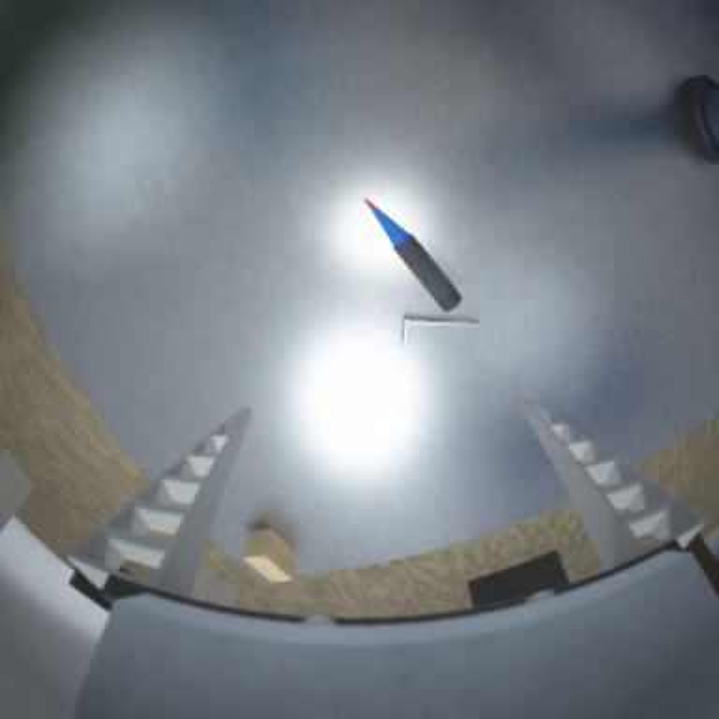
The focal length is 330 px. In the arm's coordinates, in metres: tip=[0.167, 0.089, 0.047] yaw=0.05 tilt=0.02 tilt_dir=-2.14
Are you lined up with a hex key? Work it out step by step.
Hex key: pixel (433, 322)
Going straight down, the gripper lands at: (378, 312)
Error right in the image ~ 0.038 m
Error up in the image ~ -0.006 m
Image right, in the arm's axes = (cos(yaw), sin(yaw)) = (cos(0.05), sin(0.05)) = (0.999, 0.050)
Image up, in the arm's axes = (-sin(yaw), cos(yaw)) = (-0.050, 0.999)
Move = error right * image right + error up * image up = 0.038 * (0.999, 0.050) + (-0.006) * (-0.050, 0.999) = (0.038, -0.004) m
Target = tip + move = (0.167, 0.089) + (0.038, -0.004) = (0.205, 0.085) m
Length of the move = sqrt(0.038**2 + (-0.004)**2) = 0.038 m
Lined up (within 0.02 m)? 0.038 >= 0.02, so no
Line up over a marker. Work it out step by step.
Marker: pixel (418, 261)
Going straight down, the gripper lands at: (378, 312)
Error right in the image ~ 0.024 m
Error up in the image ~ 0.038 m
Image right, in the arm's axes = (cos(yaw), sin(yaw)) = (cos(0.05), sin(0.05)) = (0.999, 0.050)
Image up, in the arm's axes = (-sin(yaw), cos(yaw)) = (-0.050, 0.999)
Move = error right * image right + error up * image up = 0.024 * (0.999, 0.050) + 0.038 * (-0.050, 0.999) = (0.022, 0.039) m
Target = tip + move = (0.167, 0.089) + (0.022, 0.039) = (0.189, 0.128) m
Length of the move = sqrt(0.022**2 + 0.039**2) = 0.045 m
Lined up to begin with (within 0.02 m)? 0.045 >= 0.02, so no
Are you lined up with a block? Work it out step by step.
Block: pixel (270, 555)
Going straight down, the gripper lands at: (378, 312)
Error right in the image ~ -0.116 m
Error up in the image ~ -0.260 m
Image right, in the arm's axes = (cos(yaw), sin(yaw)) = (cos(0.05), sin(0.05)) = (0.999, 0.050)
Image up, in the arm's axes = (-sin(yaw), cos(yaw)) = (-0.050, 0.999)
Move = error right * image right + error up * image up = -0.116 * (0.999, 0.050) + (-0.260) * (-0.050, 0.999) = (-0.103, -0.266) m
Target = tip + move = (0.167, 0.089) + (-0.103, -0.266) = (0.064, -0.177) m
Length of the move = sqrt((-0.103)**2 + (-0.266)**2) = 0.285 m
Lined up (within 0.02 m)? 0.285 >= 0.02, so no
